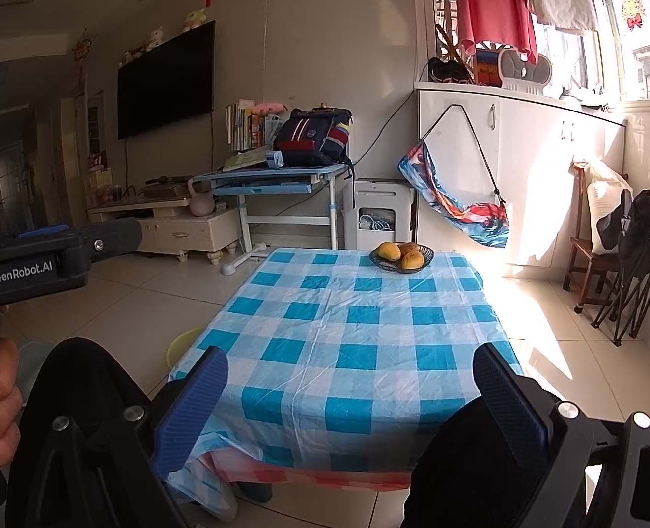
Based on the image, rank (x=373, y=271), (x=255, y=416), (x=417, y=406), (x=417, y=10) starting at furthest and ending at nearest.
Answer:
(x=417, y=10) → (x=373, y=271) → (x=255, y=416) → (x=417, y=406)

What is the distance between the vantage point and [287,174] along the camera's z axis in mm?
1330

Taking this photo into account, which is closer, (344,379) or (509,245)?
(344,379)

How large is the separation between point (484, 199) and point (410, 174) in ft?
1.284

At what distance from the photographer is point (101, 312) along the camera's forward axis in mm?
1341

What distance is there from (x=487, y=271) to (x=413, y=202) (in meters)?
0.550

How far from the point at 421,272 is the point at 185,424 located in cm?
61.4

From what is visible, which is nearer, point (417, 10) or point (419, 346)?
point (419, 346)

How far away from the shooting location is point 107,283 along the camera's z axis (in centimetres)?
167.8

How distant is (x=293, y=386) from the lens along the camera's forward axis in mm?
354

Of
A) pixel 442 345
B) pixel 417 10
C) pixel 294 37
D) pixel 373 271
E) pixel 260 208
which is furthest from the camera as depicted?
pixel 260 208

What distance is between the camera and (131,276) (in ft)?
5.781

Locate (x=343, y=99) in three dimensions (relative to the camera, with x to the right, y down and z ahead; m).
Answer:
(0.092, -0.956, 1.566)

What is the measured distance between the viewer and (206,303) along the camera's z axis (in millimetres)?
1409

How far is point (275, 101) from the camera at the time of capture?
168.4 cm

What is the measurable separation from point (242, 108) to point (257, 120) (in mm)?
117

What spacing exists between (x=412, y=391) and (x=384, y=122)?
5.152ft

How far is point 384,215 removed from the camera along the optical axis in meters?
1.549

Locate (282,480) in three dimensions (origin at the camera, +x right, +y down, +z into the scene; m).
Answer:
(-0.082, 0.374, 0.423)

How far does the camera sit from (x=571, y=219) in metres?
1.173

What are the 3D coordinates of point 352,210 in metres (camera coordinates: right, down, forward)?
(0.140, -0.281, 1.564)

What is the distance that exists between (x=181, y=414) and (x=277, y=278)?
0.572 meters
